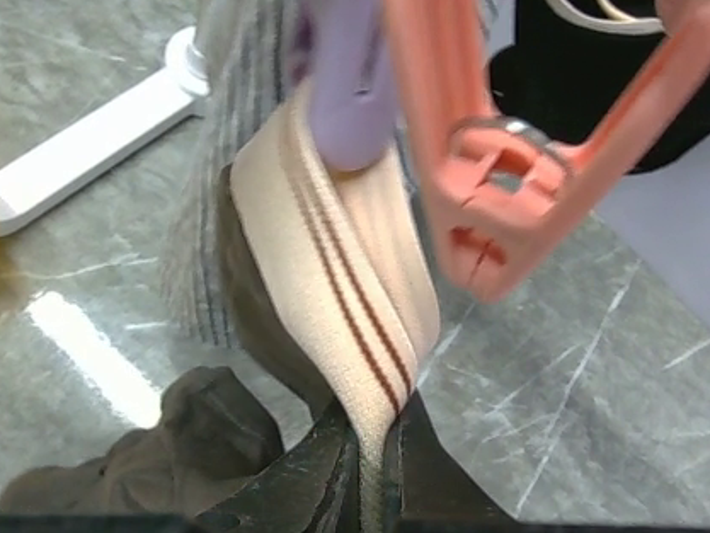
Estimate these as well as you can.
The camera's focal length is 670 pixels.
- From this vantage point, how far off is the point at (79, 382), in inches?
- It's about 16.2 in away.
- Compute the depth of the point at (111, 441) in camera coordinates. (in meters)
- Looks like 0.403 m.
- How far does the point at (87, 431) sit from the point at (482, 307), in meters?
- Looks like 0.280 m.
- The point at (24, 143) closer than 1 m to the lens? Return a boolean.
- true
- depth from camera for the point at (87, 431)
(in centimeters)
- I'd estimate 40.3 cm.
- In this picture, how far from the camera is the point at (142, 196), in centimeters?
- About 46.5 cm from the camera.
